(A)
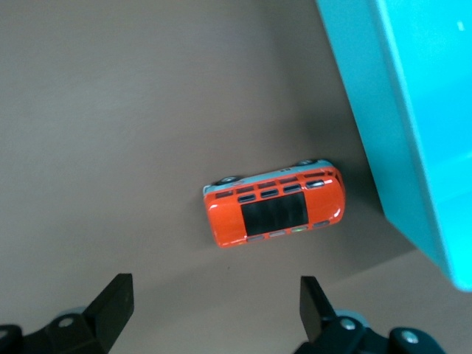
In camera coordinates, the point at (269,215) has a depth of 22.6 cm.
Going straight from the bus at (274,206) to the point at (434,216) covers 10.7 cm.
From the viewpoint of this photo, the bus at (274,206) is 22.5 cm away.
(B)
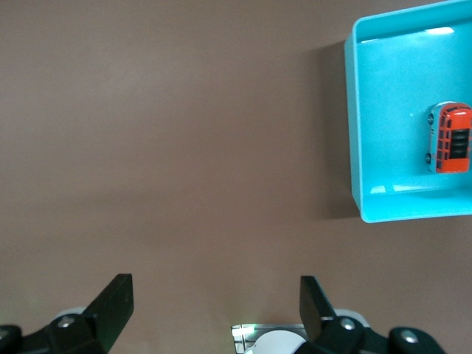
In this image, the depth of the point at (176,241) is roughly 65.6 cm.
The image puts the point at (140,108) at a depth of 58.3 cm.
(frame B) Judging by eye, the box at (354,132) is 48.5 cm from the camera.
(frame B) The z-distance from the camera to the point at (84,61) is 57.2 cm.
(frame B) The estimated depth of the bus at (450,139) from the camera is 47.9 cm.
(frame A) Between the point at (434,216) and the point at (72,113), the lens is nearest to the point at (434,216).
